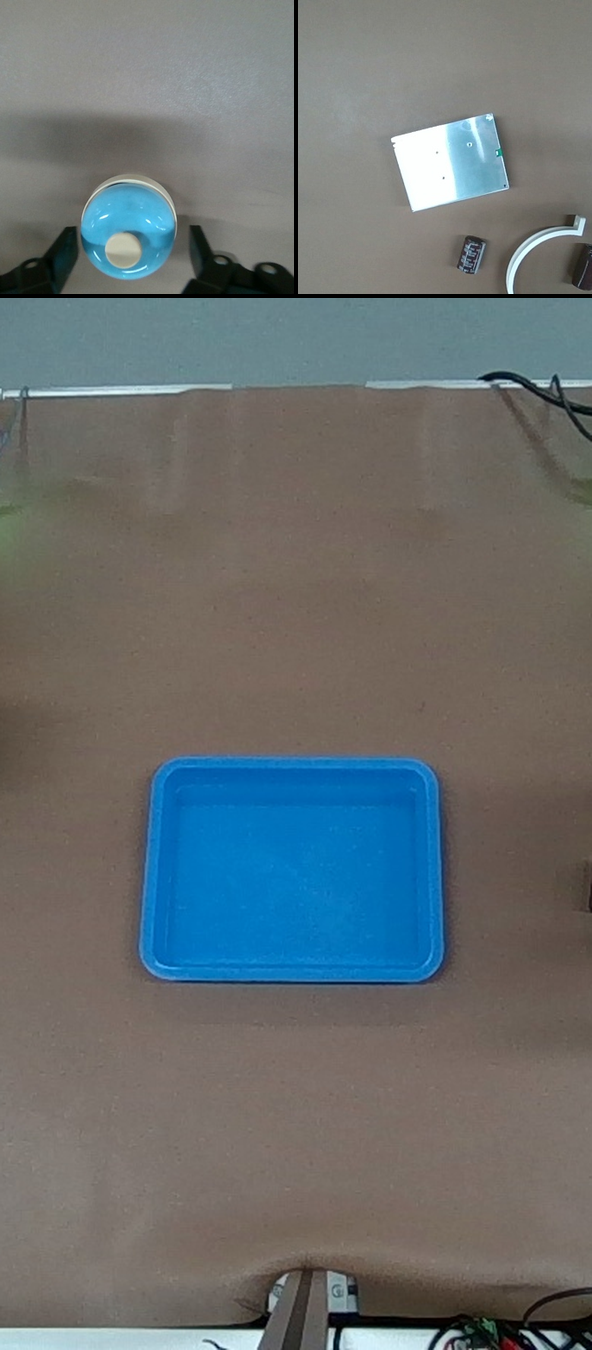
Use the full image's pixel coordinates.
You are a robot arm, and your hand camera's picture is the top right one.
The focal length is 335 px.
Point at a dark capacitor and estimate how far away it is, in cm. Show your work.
Pixel: (471, 256)
Endpoints: (466, 273), (476, 237)
Apparent span = √((476 - 466)² + (273 - 237)²) = 37 px
Actual span ≈ 5.2 cm
Distance from the camera = focal length · actual span / apparent span = 335 · 5.2 / 37 = 47.1 cm
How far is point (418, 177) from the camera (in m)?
0.425
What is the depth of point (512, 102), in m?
0.447
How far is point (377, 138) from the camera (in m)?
0.452
